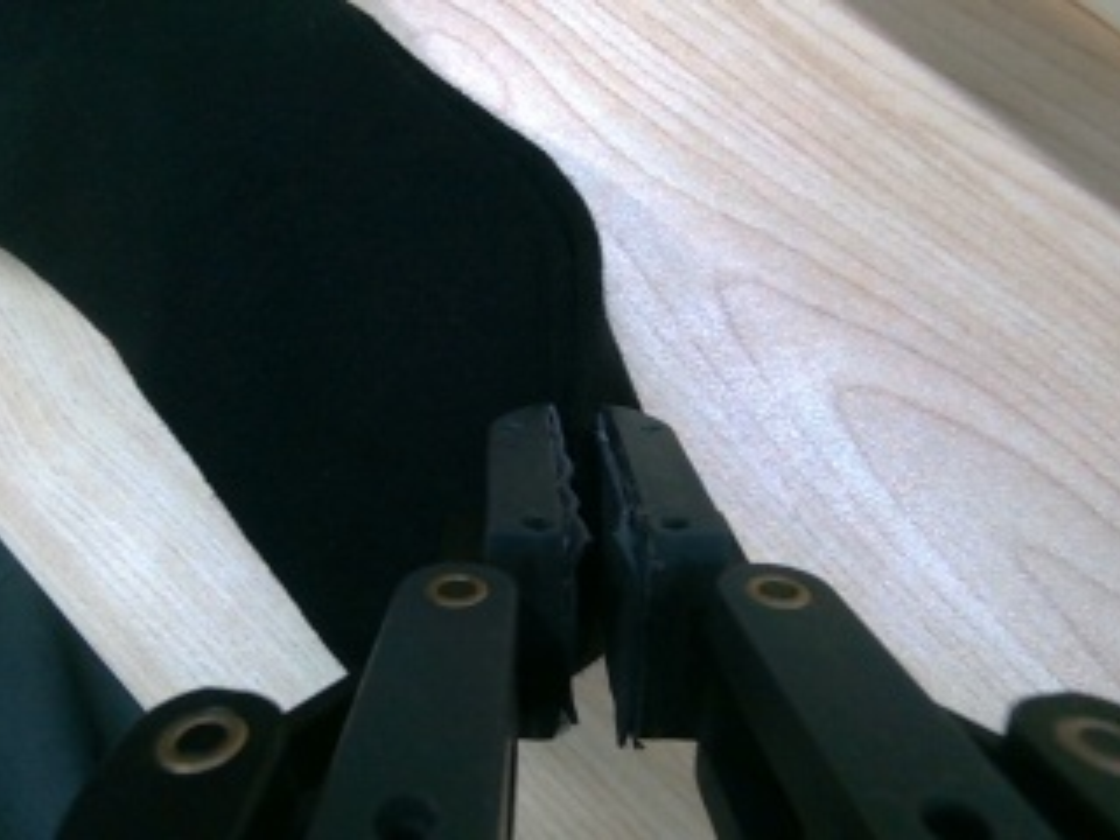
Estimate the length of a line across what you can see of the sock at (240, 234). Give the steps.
Actual size ≈ 8.1 cm
Opposite edges: (119, 350), (421, 63)
Size in the image = √((421 - 119)² + (350 - 63)²) = 417 px
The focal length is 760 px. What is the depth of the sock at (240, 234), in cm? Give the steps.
Depth = focal length × actual size / size in the image = 760 × 8.1 / 417 = 14.8 cm
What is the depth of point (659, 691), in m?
0.07
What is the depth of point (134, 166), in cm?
15.8
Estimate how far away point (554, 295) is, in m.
0.13
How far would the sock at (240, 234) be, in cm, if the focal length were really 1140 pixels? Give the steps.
Depth = focal length × actual size / size in the image = 1140 × 8.1 / 417 = 22.1 cm
